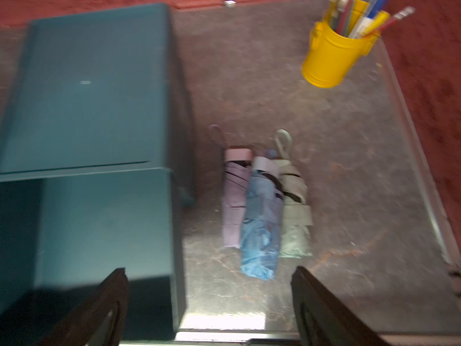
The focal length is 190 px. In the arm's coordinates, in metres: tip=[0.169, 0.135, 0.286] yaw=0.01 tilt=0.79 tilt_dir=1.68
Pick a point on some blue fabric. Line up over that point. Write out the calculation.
Blue fabric: pixel (261, 233)
Going straight down, the gripper lands at: (224, 249)
Gap right in the image ≈ 0.056 m
Gap up in the image ≈ 0.024 m
Image right, in the arm's axes = (cos(yaw), sin(yaw)) = (cos(0.01), sin(0.01)) = (1.000, 0.010)
Image up, in the arm's axes = (-sin(yaw), cos(yaw)) = (-0.010, 1.000)
Move = gap right × image right + gap up × image up = 0.056 × (1.000, 0.010) + 0.024 × (-0.010, 1.000) = (0.056, 0.025) m
Goal = tip + move = (0.169, 0.135) + (0.056, 0.025) = (0.225, 0.160) m
Length of the move = √(0.056² + 0.025²) = 0.061 m
Lined up to begin with (within 0.02 m)? 0.061 ≥ 0.02, so no
